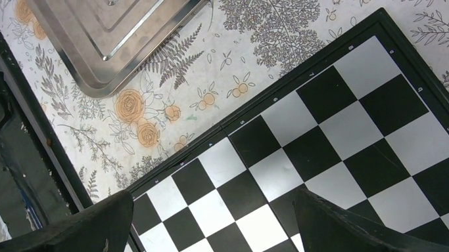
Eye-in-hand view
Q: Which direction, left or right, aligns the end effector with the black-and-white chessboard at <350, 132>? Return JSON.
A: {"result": "right"}
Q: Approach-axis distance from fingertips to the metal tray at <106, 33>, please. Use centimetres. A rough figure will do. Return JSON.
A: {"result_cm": 25}
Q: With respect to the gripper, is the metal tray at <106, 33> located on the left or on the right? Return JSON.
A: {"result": "left"}
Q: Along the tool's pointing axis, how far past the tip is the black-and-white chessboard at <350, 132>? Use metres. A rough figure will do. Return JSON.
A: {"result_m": 0.08}
